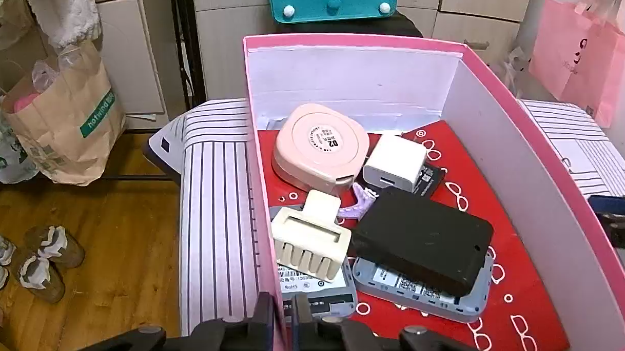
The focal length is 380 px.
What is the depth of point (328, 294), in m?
0.247
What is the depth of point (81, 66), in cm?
87.9
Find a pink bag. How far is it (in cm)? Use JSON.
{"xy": [580, 50], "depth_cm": 70.0}
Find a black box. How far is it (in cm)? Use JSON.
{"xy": [423, 240], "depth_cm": 24.4}
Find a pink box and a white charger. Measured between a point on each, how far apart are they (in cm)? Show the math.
Pink box: at (389, 82), depth ≈ 32.7 cm
White charger: at (395, 163), depth ≈ 29.6 cm
Offset in the image plane ≈ 8.0 cm
Depth offset = 32.7 - 29.6 = 3.1 cm
Straight-line distance = √(offset in the image plane² + depth offset²) = √(8.0² + 3.1²) = 8.6 cm
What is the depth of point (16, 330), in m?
0.880
